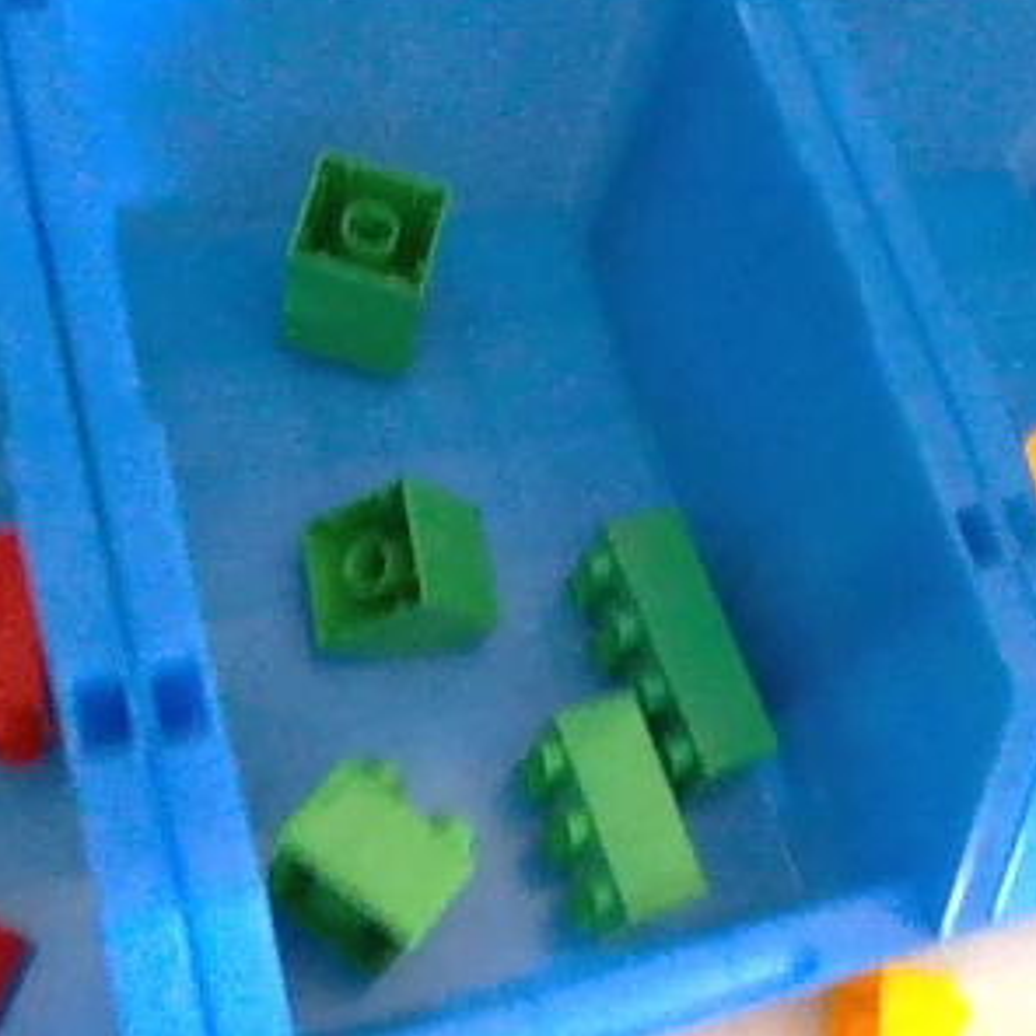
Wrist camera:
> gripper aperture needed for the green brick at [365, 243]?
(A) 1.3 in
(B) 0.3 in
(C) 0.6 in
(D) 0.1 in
A
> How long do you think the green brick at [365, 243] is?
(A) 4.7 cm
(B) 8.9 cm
A
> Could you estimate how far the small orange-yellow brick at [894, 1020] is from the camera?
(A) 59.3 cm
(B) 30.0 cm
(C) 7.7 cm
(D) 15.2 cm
B
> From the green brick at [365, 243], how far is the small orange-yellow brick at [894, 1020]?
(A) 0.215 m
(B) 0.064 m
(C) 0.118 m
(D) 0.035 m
A
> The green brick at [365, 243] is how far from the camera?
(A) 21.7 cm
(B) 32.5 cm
B
